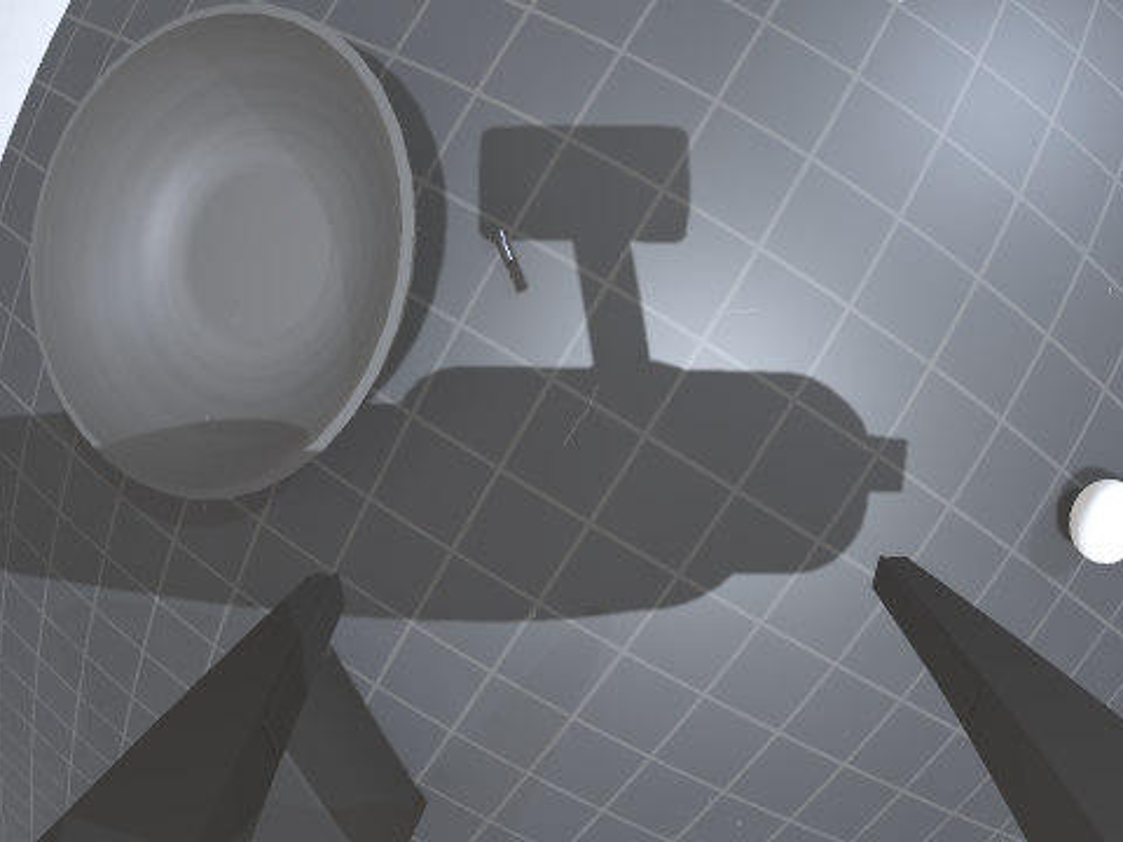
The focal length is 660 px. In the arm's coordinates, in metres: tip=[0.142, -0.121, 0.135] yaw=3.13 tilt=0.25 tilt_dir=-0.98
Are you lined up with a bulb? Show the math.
Bulb: at (1114, 518)
Spot straight below the gripper: (631, 472)
Gap right in the picture: about 0.153 m
Gap up in the picture: about -0.010 m
Picture right, in the arm's axes = (cos(yaw), sin(yaw)) = (cos(3.13), sin(3.13)) = (-1.000, 0.012)
Picture up, in the arm's axes = (-sin(yaw), cos(yaw)) = (-0.012, -1.000)
Move = gap right * picture right + gap up * picture up = 0.153 * (-1.000, 0.012) + (-0.010) * (-0.012, -1.000) = (-0.153, 0.012) m
Target = tip + move = (0.142, -0.121) + (-0.153, 0.012) = (-0.011, -0.109) m
Length of the move = sqrt((-0.153)^2 + 0.012^2) = 0.153 m
Lined up (within 0.02 m)? 0.153 >= 0.02, so no
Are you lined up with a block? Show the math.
Block: at (338, 773)
Spot straight below the gripper: (631, 472)
Gap right in the picture: about -0.092 m
Gap up in the picture: about -0.096 m
Picture right, in the arm's axes = (cos(yaw), sin(yaw)) = (cos(3.13), sin(3.13)) = (-1.000, 0.012)
Picture up, in the arm's axes = (-sin(yaw), cos(yaw)) = (-0.012, -1.000)
Move = gap right * picture right + gap up * picture up = -0.092 * (-1.000, 0.012) + (-0.096) * (-0.012, -1.000) = (0.093, 0.095) m
Target = tip + move = (0.142, -0.121) + (0.093, 0.095) = (0.235, -0.026) m
Length of the move = sqrt(0.093^2 + 0.095^2) = 0.133 m
Lined up (within 0.02 m)? 0.133 >= 0.02, so no
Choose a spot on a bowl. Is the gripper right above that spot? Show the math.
Bowl: at (223, 251)
Spot straight below the gripper: (631, 472)
Gap right in the picture: about -0.132 m
Gap up in the picture: about 0.073 m
Picture right, in the arm's axes = (cos(yaw), sin(yaw)) = (cos(3.13), sin(3.13)) = (-1.000, 0.012)
Picture up, in the arm's axes = (-sin(yaw), cos(yaw)) = (-0.012, -1.000)
Move = gap right * picture right + gap up * picture up = -0.132 * (-1.000, 0.012) + 0.073 * (-0.012, -1.000) = (0.131, -0.075) m
Target = tip + move = (0.142, -0.121) + (0.131, -0.075) = (0.273, -0.196) m
Length of the move = sqrt(0.131^2 + (-0.075)^2) = 0.151 m
Lined up (within 0.02 m)? 0.151 >= 0.02, so no
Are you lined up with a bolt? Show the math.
Bolt: at (508, 258)
Spot straight below the gripper: (631, 472)
Gap right in the picture: about -0.034 m
Gap up in the picture: about 0.064 m
Picture right, in the arm's axes = (cos(yaw), sin(yaw)) = (cos(3.13), sin(3.13)) = (-1.000, 0.012)
Picture up, in the arm's axes = (-sin(yaw), cos(yaw)) = (-0.012, -1.000)
Move = gap right * picture right + gap up * picture up = -0.034 * (-1.000, 0.012) + 0.064 * (-0.012, -1.000) = (0.033, -0.064) m
Target = tip + move = (0.142, -0.121) + (0.033, -0.064) = (0.175, -0.185) m
Length of the move = sqrt(0.033^2 + (-0.064)^2) = 0.072 m
Lined up (within 0.02 m)? 0.072 >= 0.02, so no
